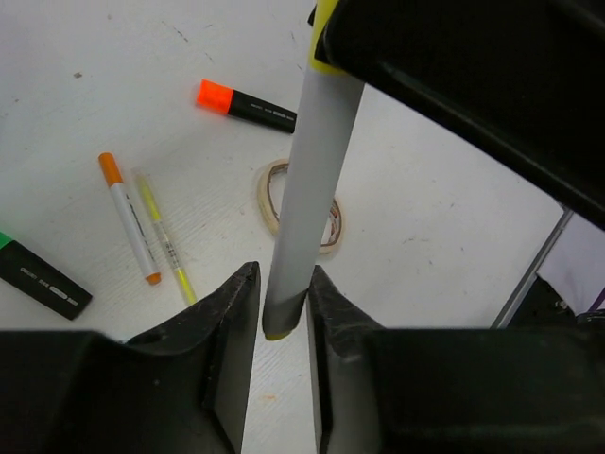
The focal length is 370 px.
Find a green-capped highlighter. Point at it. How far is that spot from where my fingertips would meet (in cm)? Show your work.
Where the fingertips would meet: at (282, 272), depth ≈ 14.9 cm
Green-capped highlighter: at (24, 270), depth ≈ 28.0 cm
Ahead = object depth − fingertip depth = 28.0 − 14.9 = 13.1 cm
Right of the fingertips ≈ -20.1 cm
Down from the fingertips ≈ 1.3 cm
Distance = √(ahead² + right² + down²) = √(13.1² + (-20.1)² + 1.3²) = 24.0 cm
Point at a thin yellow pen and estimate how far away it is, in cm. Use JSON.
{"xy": [146, 193], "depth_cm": 33.1}
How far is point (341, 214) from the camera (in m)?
0.380
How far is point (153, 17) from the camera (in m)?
0.380
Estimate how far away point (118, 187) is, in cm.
32.2
